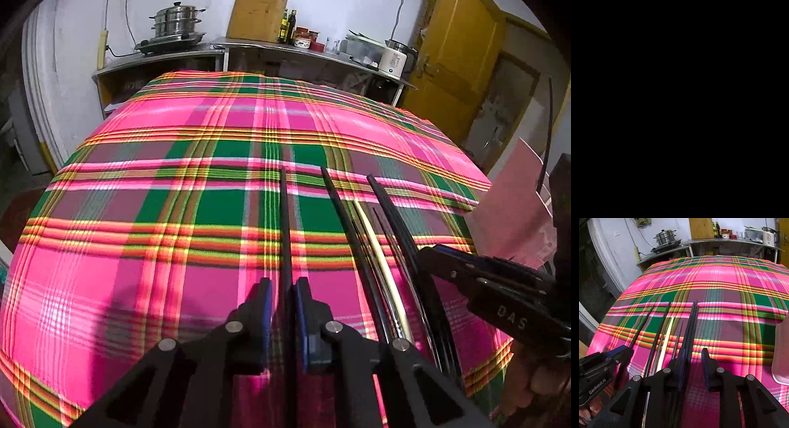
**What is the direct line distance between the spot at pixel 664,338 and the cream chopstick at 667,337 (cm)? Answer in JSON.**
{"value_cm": 0.7}

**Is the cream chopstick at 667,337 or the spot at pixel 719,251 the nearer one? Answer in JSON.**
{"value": "cream chopstick at 667,337"}

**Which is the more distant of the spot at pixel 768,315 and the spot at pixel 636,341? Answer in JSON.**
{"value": "spot at pixel 636,341"}

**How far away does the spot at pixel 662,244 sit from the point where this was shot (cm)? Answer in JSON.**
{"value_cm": 93.5}

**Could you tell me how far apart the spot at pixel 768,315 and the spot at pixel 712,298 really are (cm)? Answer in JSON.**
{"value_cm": 11.1}

